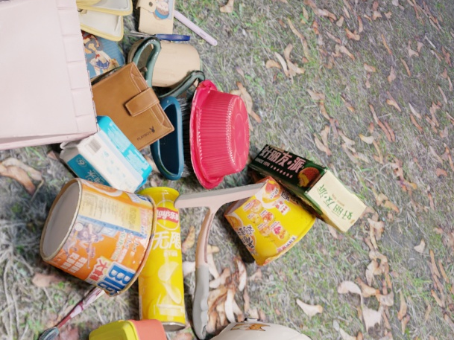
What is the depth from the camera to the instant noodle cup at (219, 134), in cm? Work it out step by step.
Opposite edges: (209, 80), (209, 189)
Real span across the line of sight ≈ 19.2 cm
Apparent span = 189 - 80 = 109 px
Focal length ≈ 680 px
Distance = focal length * real span / apparent span = 680 * 19.2 / 109 = 119.8 cm
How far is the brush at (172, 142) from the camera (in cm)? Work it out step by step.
Opposite edges: (170, 96), (167, 179)
Real span across the line of sight ≈ 14.0 cm
Apparent span = sqrt((170 - 167)^2 + (179 - 96)^2) = 83 px
Distance = focal length * real span / apparent span = 680 * 14.0 / 83 = 114.7 cm
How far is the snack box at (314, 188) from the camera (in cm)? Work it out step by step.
Opposite edges: (262, 148), (360, 217)
Real span across the line of sight ≈ 21.9 cm
Apparent span = sqrt((360 - 262)^2 + (217 - 148)^2) = 120 px
Distance = focal length * real span / apparent span = 680 * 21.9 / 120 = 124.1 cm
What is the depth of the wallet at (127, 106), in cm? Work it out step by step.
Opposite edges: (107, 71), (149, 145)
Real span across the line of sight ≈ 13.7 cm
Apparent span = sqrt((149 - 107)^2 + (145 - 71)^2) = 85 px
Distance = focal length * real span / apparent span = 680 * 13.7 / 85 = 109.6 cm
